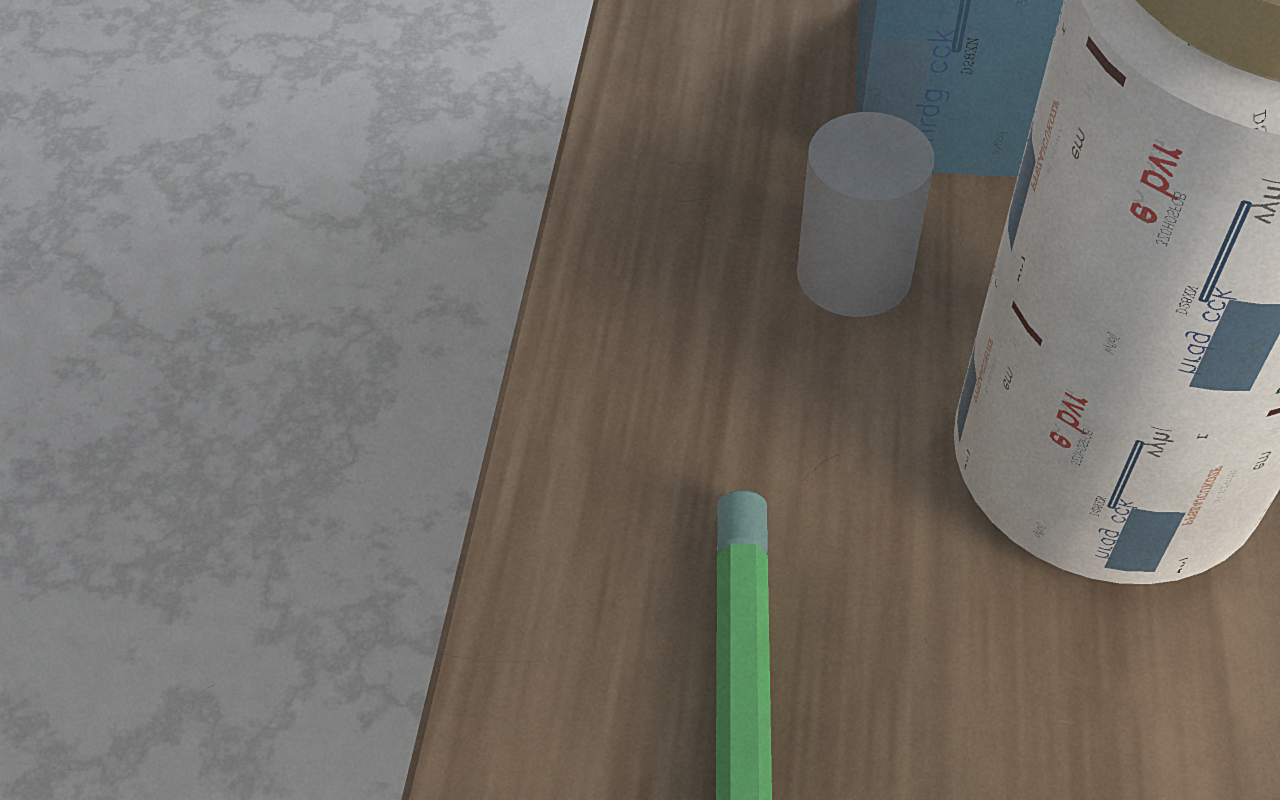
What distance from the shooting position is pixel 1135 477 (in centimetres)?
27.1

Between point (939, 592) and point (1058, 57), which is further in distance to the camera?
point (939, 592)

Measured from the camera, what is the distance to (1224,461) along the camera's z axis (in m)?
0.265

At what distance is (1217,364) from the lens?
242mm

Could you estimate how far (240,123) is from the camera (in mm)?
1714

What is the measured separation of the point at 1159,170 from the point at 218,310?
4.679 ft

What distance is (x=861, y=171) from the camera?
1.067 feet

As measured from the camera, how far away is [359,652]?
1.302 metres

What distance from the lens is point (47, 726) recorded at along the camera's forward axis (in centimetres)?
126.7

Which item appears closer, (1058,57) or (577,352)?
(1058,57)

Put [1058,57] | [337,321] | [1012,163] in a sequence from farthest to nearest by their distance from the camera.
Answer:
1. [337,321]
2. [1012,163]
3. [1058,57]

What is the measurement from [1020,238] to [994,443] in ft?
0.167

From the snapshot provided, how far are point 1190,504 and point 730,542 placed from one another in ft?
0.297

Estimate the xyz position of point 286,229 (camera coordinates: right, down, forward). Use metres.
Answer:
(-0.390, -0.188, 1.611)

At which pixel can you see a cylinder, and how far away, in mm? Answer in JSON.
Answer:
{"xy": [863, 212], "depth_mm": 323}

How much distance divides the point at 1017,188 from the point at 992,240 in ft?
0.341

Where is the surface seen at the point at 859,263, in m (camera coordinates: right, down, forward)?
(0.051, -0.031, 0.337)

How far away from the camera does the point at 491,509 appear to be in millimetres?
322
